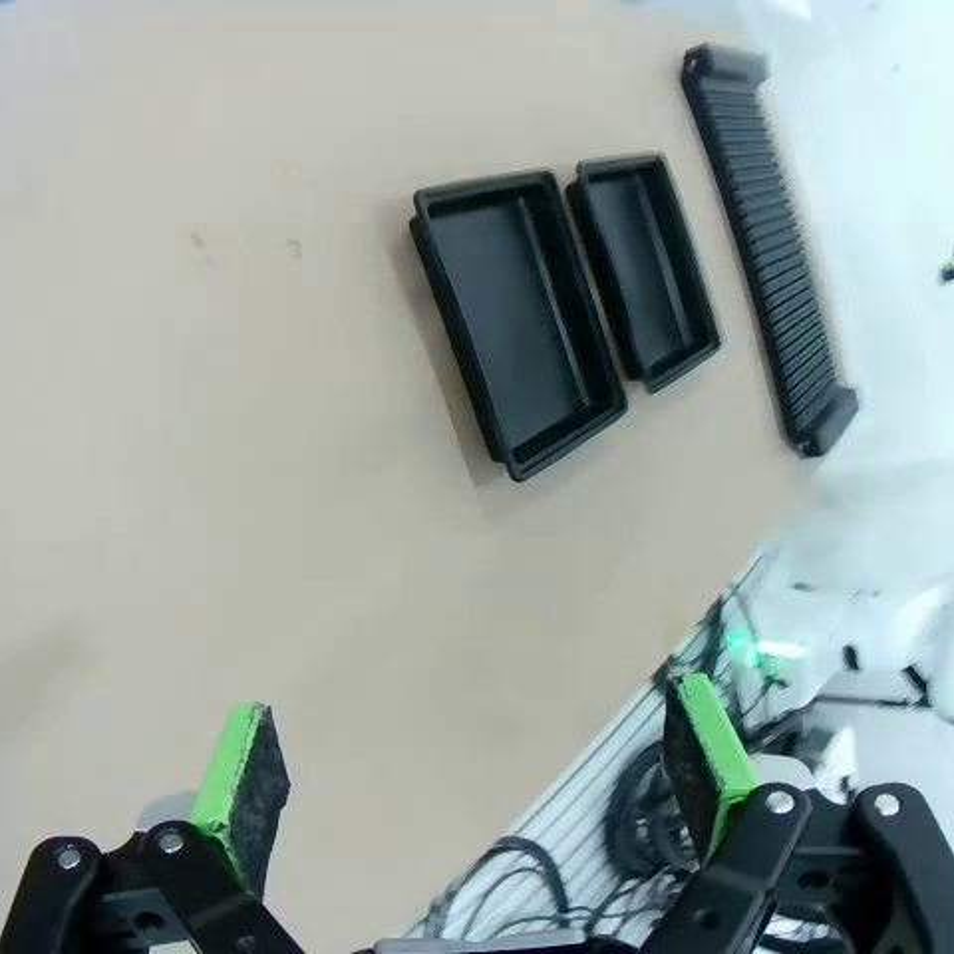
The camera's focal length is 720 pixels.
From the viewpoint of the camera, is the black ribbed rack located at (x=720, y=78) to the right or left of the shallow black plastic tray located at (x=513, y=293)?

Right.

To get the shallow black plastic tray located at (x=513, y=293) onto the black ribbed rack located at (x=720, y=78), is the required image direction down or up?

Up.

